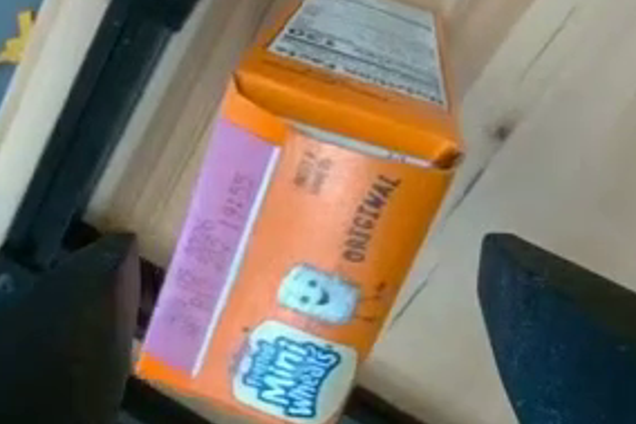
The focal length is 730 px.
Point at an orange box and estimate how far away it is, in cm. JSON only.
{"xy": [334, 144], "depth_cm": 12.1}
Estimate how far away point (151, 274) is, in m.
0.28
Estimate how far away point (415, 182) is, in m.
0.12
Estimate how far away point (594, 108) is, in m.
0.23
